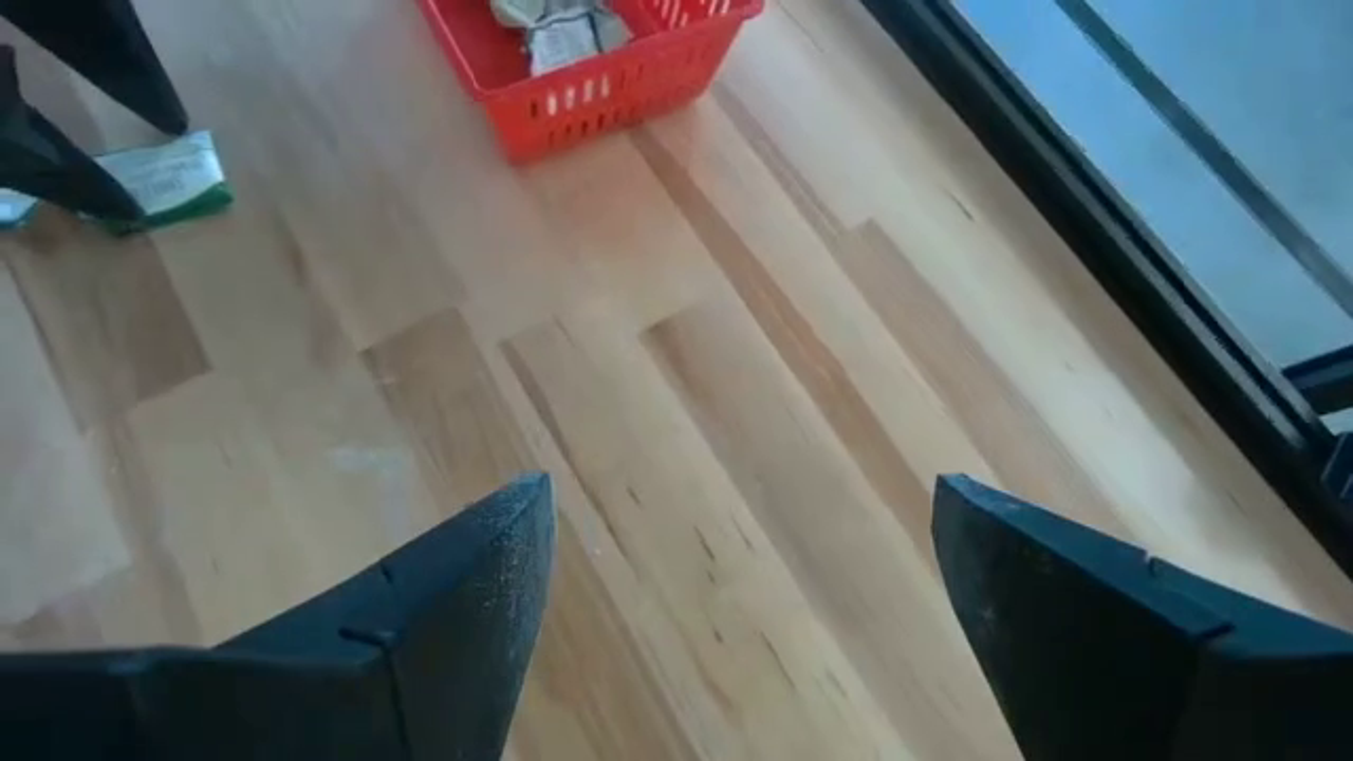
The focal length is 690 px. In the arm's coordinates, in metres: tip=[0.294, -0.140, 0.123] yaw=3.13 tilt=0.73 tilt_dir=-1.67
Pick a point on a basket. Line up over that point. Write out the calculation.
Basket: pixel (603, 94)
Spot straight below the gripper: (687, 579)
Error right in the picture ≈ -0.034 m
Error up in the picture ≈ 0.172 m
Picture right, in the arm's axes = (cos(yaw), sin(yaw)) = (cos(3.13), sin(3.13)) = (-1.000, 0.012)
Picture up, in the arm's axes = (-sin(yaw), cos(yaw)) = (-0.012, -1.000)
Move = error right × picture right + error up × picture up = -0.034 × (-1.000, 0.012) + 0.172 × (-0.012, -1.000) = (0.032, -0.172) m
Goal = tip + move = (0.294, -0.140) + (0.032, -0.172) = (0.326, -0.312) m
Distance to move = √(0.032² + (-0.172)²) = 0.175 m
Lined up already (within 0.02 m)? 0.175 ≥ 0.02, so no
